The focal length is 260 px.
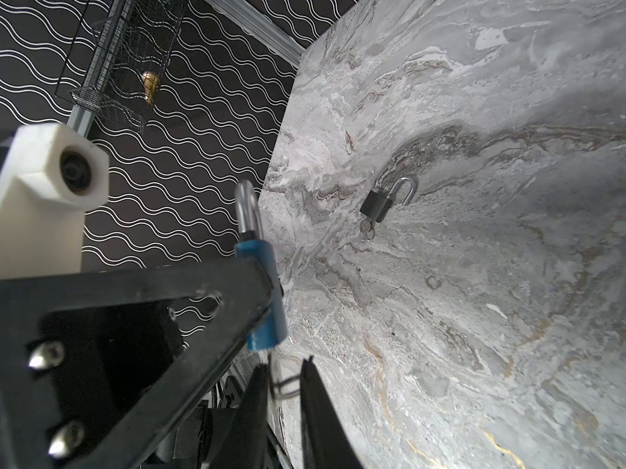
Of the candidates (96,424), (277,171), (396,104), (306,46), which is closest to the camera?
(96,424)

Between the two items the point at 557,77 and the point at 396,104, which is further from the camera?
the point at 396,104

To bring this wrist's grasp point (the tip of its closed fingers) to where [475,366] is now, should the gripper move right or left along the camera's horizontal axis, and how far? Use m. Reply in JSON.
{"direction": "right", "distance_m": 0.132}

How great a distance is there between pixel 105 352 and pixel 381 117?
1.254 feet

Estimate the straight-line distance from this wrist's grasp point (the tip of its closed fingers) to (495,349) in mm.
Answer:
185

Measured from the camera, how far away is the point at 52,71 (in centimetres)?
43.7

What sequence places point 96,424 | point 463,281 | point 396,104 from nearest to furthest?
point 96,424 → point 463,281 → point 396,104

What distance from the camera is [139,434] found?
0.217 ft

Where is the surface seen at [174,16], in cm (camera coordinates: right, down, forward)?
(-30.8, -45.5, 54.1)

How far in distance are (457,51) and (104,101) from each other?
61.1cm

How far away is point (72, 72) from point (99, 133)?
10.9 cm

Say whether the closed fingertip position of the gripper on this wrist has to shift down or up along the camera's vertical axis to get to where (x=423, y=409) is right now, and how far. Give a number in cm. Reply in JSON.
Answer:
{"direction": "down", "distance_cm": 8.8}

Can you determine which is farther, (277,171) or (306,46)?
(306,46)

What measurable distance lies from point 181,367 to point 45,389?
3.4 centimetres

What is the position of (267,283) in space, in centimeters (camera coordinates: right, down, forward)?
(-1.5, 1.5, 8.4)

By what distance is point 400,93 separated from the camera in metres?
0.356

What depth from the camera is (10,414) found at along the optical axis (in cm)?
5.8

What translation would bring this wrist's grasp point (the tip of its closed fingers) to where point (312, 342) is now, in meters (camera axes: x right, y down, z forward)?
(0.008, 0.087, 0.263)

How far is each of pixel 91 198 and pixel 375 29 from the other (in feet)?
1.609

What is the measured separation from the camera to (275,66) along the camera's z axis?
71.0 centimetres

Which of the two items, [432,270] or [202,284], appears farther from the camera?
[432,270]

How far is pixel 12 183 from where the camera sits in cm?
9.2

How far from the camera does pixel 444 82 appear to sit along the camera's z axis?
1.005ft

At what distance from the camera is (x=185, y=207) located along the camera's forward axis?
0.604 metres

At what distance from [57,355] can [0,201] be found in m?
0.070

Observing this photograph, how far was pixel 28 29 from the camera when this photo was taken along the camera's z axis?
0.413 m

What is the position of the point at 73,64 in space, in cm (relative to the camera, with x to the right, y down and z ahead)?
(-46.5, -30.9, 45.3)
